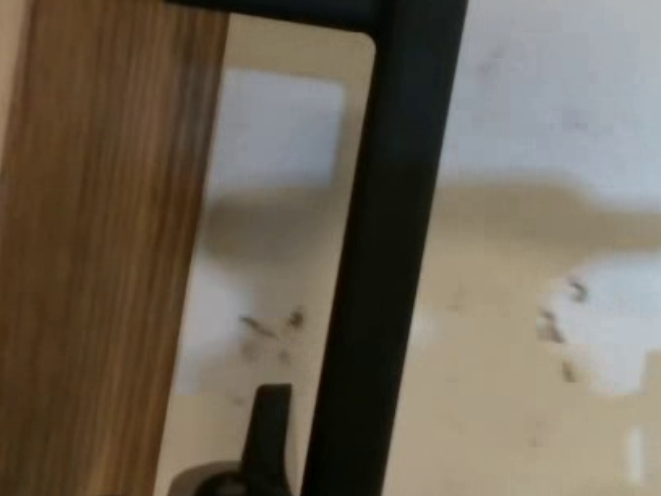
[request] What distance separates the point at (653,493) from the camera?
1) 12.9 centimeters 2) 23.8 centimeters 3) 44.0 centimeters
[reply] 2
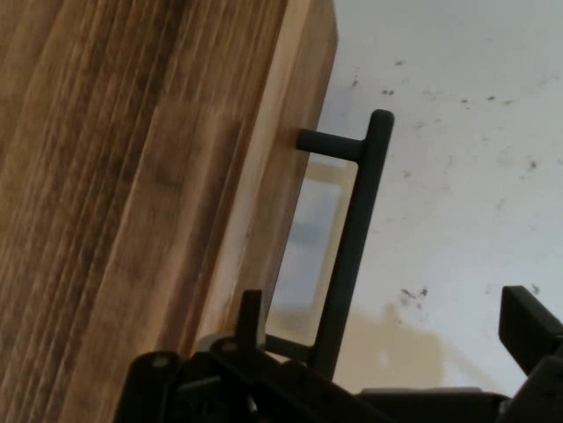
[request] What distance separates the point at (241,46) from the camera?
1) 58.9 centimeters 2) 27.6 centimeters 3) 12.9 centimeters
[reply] 2
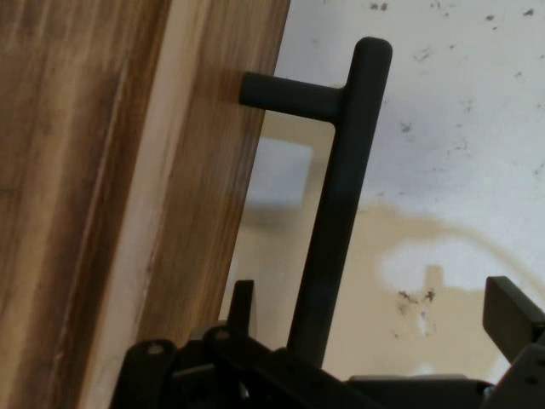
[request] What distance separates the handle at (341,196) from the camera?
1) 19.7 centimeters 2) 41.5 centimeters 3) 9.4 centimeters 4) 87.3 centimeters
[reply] 1
